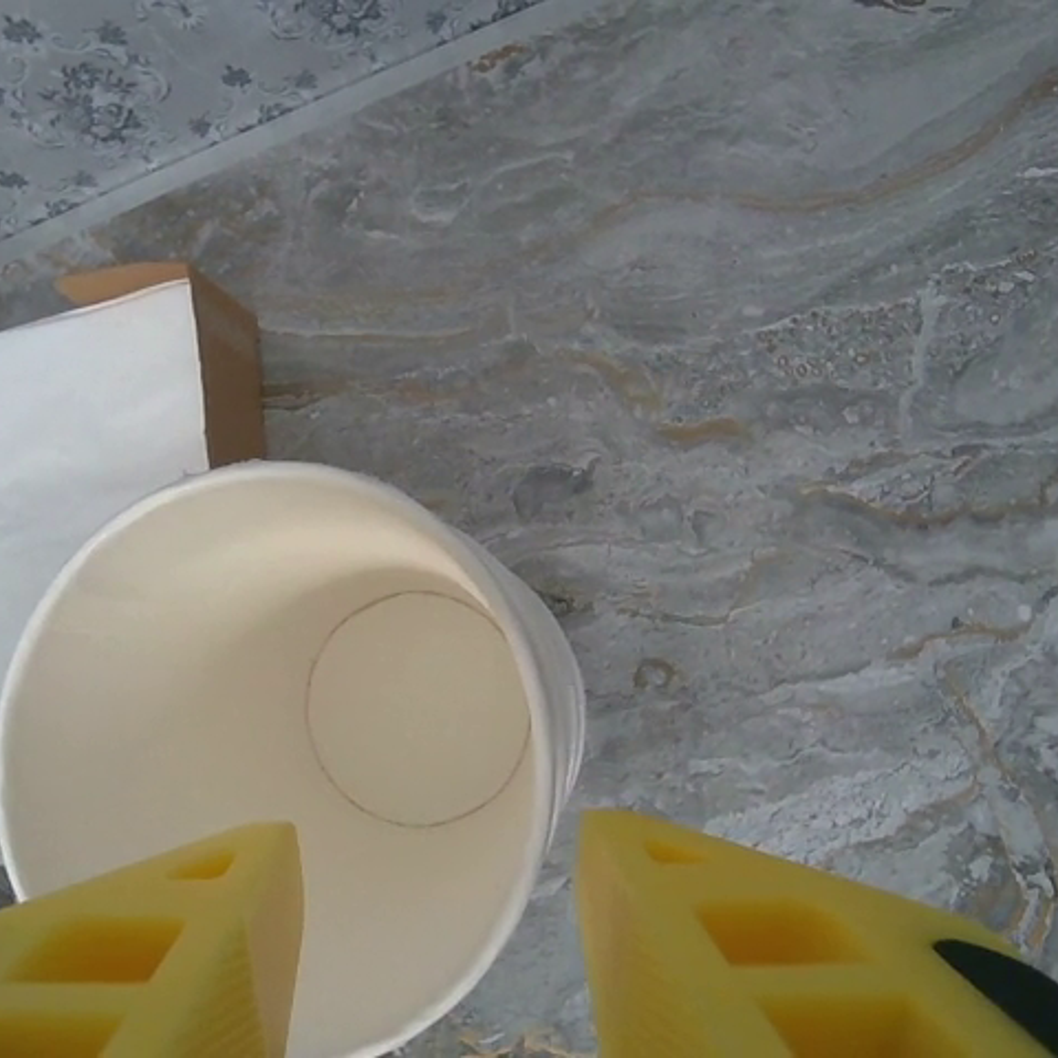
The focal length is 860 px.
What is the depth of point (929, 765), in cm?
28.9
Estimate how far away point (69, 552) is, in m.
0.330
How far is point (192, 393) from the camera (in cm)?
32.6
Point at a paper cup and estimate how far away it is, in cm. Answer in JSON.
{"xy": [276, 644], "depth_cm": 20.3}
